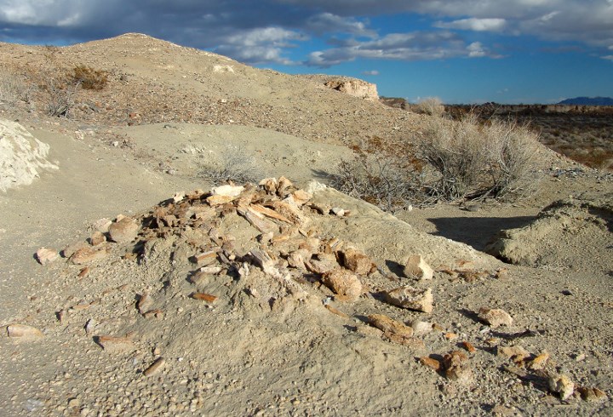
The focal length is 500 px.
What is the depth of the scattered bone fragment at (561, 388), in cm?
273.6
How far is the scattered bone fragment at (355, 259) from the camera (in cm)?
424.2
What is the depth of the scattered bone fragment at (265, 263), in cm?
362.9
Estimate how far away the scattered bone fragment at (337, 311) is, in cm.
349.6
